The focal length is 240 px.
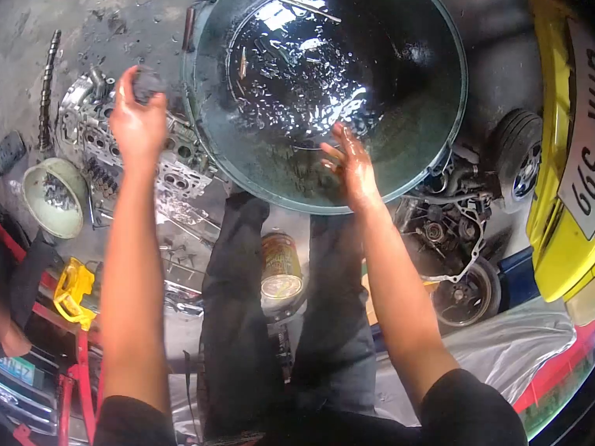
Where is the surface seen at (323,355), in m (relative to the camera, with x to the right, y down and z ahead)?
(0.054, 0.257, 0.418)

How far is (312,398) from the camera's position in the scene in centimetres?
37.6

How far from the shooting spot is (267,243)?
0.921 m

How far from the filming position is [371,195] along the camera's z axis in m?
0.349

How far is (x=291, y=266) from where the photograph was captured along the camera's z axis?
830 millimetres

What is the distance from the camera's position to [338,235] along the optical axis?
626 mm

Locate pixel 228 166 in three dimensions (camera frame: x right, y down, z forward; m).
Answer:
(-0.130, -0.108, 0.434)

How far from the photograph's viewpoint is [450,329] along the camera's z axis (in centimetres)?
106.6

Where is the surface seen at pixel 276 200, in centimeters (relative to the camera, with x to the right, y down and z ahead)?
(-4.2, -4.6, 49.3)

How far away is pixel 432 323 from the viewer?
0.276m

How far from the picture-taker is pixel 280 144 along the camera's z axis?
0.641 meters

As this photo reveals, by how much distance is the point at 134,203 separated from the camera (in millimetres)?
225
